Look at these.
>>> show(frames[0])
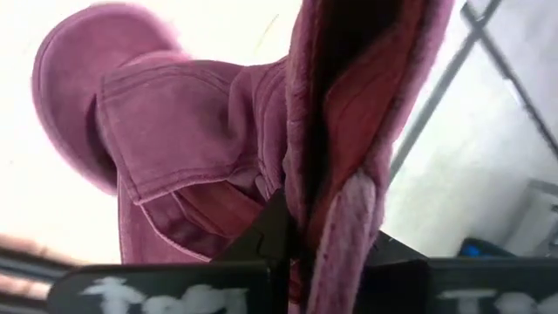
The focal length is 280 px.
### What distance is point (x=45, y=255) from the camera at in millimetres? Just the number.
343

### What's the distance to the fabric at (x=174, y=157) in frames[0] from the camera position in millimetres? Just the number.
129

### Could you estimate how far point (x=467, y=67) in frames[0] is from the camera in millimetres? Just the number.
1695

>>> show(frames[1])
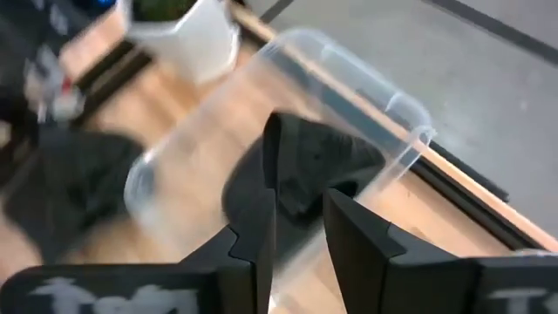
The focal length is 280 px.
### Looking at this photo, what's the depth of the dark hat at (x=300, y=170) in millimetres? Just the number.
370

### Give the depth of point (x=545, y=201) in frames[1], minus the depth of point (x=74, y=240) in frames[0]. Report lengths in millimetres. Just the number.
662

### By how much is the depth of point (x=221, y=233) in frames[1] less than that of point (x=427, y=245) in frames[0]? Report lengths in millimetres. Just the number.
1938

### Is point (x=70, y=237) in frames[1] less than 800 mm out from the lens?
yes

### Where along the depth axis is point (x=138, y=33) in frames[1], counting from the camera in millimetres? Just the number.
366

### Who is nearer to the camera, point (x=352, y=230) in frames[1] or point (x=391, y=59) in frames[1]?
point (x=352, y=230) in frames[1]

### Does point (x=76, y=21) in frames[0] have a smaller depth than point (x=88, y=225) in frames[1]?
yes

